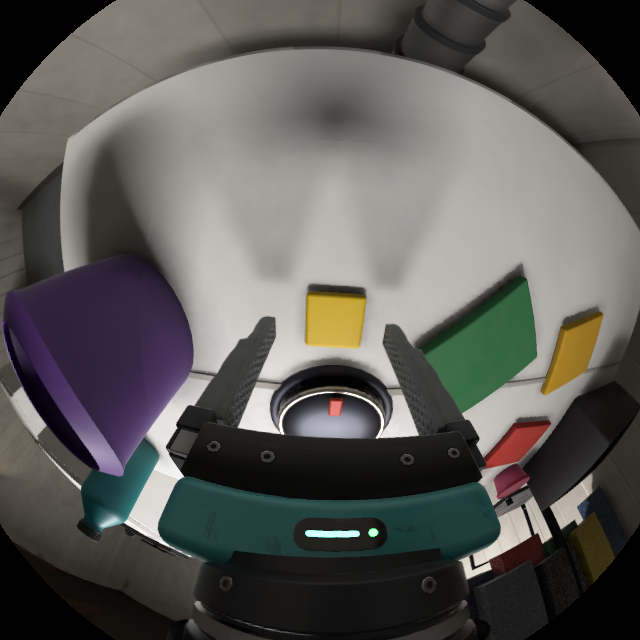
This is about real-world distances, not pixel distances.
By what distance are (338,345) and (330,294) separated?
0.153 feet

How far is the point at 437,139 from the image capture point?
0.13m

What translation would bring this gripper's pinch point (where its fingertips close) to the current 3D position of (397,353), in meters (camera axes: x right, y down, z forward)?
(0.040, 0.013, -0.035)

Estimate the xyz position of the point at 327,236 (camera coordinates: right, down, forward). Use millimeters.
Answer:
(6, -66, 172)

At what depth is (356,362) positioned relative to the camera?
8.47 inches

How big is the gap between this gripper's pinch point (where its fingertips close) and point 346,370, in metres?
0.06

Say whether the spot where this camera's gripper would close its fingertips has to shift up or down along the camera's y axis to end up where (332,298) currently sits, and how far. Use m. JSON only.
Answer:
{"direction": "up", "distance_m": 0.025}

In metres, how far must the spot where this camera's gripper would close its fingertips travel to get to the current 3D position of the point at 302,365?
0.07

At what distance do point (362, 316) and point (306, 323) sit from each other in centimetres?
4.8

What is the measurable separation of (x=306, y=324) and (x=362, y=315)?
48 mm

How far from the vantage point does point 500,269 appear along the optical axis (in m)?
0.17

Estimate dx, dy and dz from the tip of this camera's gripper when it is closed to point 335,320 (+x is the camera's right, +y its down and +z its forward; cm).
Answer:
(0.5, -0.7, 2.3)

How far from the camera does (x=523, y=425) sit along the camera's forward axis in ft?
0.82

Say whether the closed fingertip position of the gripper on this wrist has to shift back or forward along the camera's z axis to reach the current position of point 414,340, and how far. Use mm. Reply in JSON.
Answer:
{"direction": "forward", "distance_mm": 37}

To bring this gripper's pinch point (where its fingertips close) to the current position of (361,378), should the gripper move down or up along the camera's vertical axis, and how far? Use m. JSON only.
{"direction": "down", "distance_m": 0.049}

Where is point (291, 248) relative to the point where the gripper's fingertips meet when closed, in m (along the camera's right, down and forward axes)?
(-0.030, -0.065, 0.008)

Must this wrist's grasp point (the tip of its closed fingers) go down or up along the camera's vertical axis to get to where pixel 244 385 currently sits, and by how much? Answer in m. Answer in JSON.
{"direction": "down", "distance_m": 0.023}

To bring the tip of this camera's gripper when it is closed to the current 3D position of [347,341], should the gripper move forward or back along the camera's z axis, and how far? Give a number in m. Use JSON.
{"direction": "forward", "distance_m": 0.030}

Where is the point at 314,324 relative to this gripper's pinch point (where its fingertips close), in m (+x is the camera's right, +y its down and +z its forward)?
(-0.012, -0.004, 0.025)

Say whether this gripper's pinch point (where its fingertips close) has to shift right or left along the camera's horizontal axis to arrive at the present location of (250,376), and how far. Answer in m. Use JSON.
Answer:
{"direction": "left", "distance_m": 0.042}
